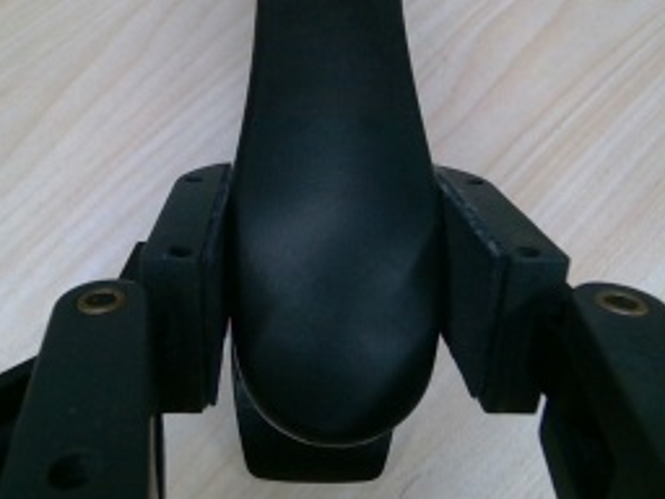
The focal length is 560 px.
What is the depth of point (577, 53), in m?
0.215
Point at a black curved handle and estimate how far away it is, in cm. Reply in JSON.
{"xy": [333, 206], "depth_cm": 9.4}
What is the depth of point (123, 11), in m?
0.226
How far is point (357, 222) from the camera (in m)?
0.093
